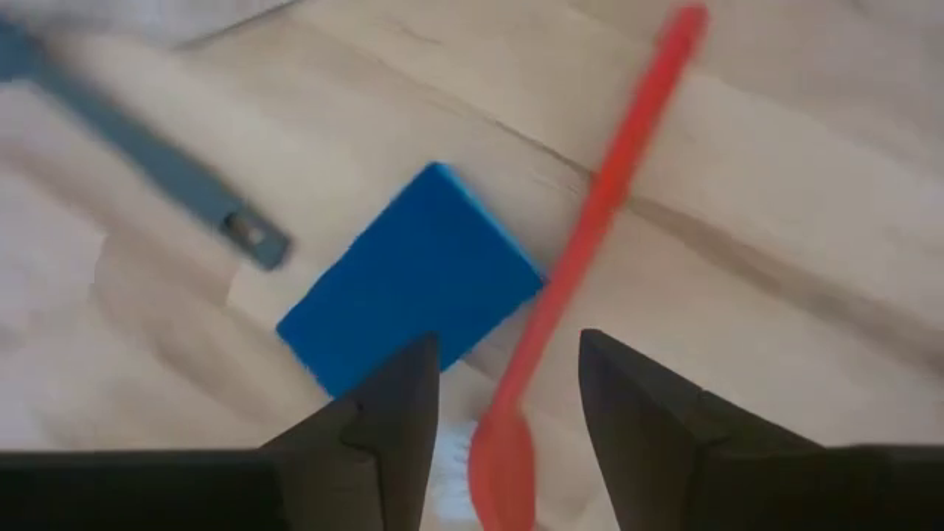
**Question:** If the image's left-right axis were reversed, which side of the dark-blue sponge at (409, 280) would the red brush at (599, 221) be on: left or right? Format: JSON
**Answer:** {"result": "left"}

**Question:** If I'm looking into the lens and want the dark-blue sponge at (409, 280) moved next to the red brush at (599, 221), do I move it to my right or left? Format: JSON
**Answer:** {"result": "left"}

